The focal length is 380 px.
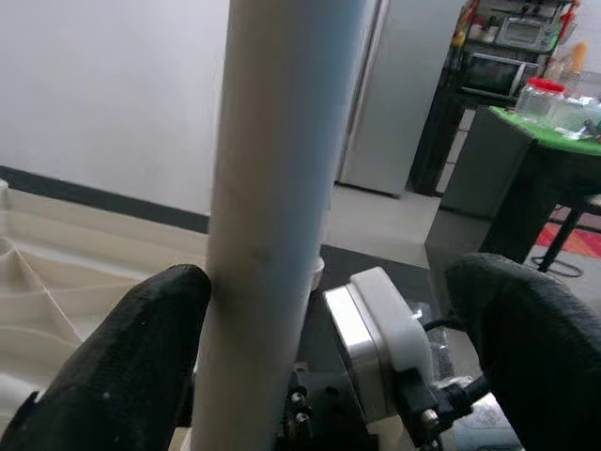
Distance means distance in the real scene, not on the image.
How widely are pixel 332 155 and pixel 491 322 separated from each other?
0.169 feet

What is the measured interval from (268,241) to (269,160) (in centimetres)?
1.9

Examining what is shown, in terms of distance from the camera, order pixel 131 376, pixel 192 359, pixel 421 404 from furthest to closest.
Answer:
pixel 421 404 → pixel 192 359 → pixel 131 376

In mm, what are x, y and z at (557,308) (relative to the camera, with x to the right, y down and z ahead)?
(46, 15, 68)

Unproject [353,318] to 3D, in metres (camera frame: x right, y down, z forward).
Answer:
(0.018, 0.032, 0.134)

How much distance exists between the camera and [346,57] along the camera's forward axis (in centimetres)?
7.7

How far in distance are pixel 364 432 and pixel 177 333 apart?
110mm

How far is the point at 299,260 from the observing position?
9.4 centimetres

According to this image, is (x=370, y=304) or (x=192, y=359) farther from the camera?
(x=370, y=304)

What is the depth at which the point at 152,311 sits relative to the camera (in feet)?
0.235

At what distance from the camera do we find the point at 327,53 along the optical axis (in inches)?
2.93

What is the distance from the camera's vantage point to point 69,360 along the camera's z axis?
65 mm

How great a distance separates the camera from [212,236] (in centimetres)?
9.5

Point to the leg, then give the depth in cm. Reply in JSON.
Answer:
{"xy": [281, 188], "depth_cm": 8.3}

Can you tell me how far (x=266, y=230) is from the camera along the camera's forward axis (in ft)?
0.283

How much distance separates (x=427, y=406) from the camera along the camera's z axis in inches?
4.73
